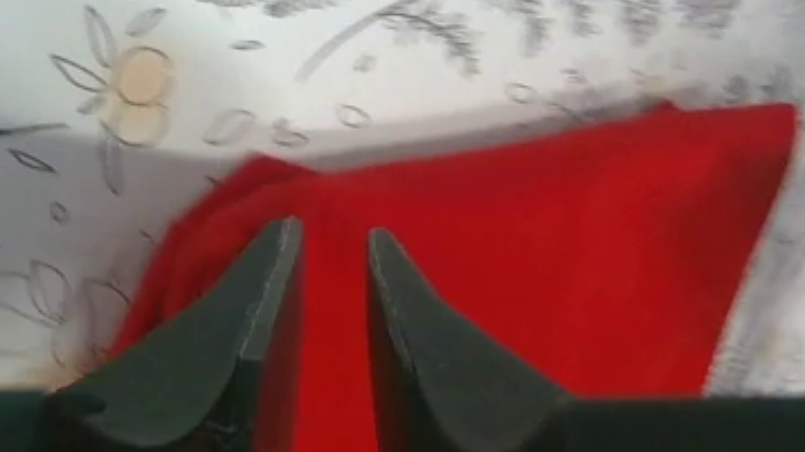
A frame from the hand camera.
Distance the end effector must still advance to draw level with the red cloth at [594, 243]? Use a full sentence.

Along the tool axis, the red cloth at [594, 243] sits beyond the tool tip by 4.5 cm.

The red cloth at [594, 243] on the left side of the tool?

No.

